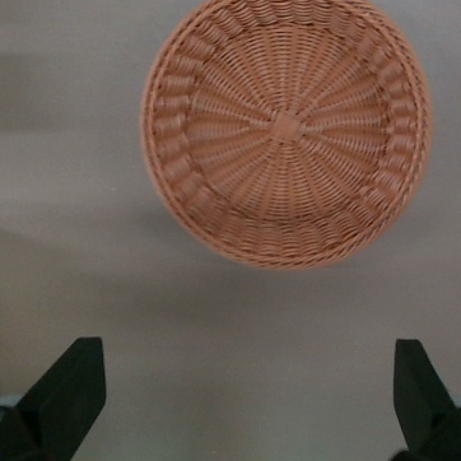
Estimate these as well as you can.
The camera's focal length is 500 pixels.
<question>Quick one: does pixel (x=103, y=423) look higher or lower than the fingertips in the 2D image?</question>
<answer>lower</answer>
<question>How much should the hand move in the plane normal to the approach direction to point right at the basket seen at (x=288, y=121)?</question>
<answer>0.013 meters to the right, 0.061 meters up</answer>
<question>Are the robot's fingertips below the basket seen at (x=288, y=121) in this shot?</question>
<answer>yes</answer>
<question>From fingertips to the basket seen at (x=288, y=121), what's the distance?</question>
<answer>0.392 meters</answer>
